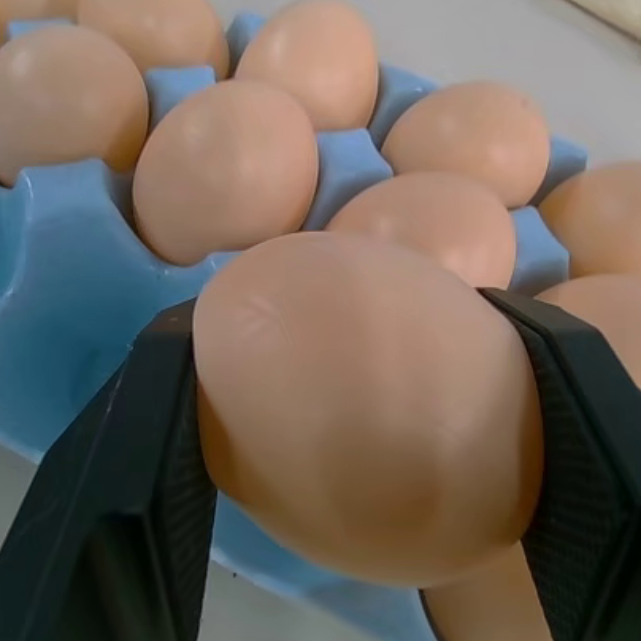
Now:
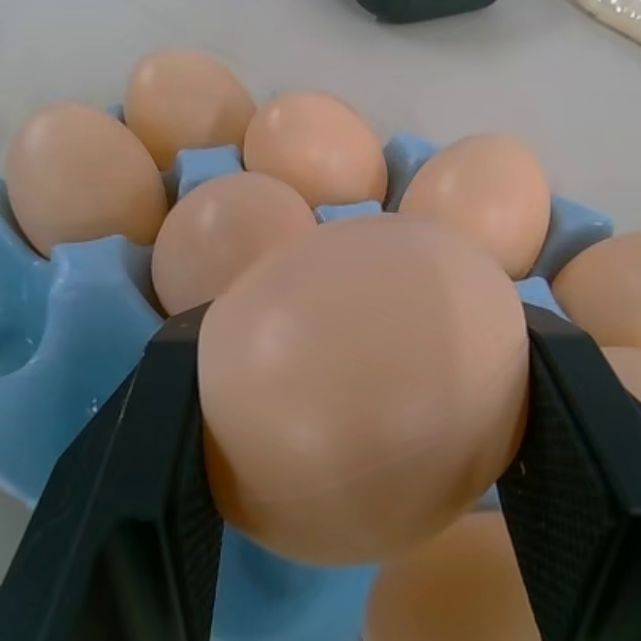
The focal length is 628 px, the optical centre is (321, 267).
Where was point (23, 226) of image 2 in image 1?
out of view
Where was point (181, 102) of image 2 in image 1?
out of view
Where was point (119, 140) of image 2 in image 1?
out of view
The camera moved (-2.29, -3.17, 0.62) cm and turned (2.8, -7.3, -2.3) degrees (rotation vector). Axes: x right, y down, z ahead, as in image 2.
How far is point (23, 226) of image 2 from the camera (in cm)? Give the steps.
Match in image 1: out of view, so can't triangulate
Estimated depth ~ 17.9 cm
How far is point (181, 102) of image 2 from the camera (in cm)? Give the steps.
Match in image 1: out of view, so can't triangulate
Estimated depth ~ 20.6 cm
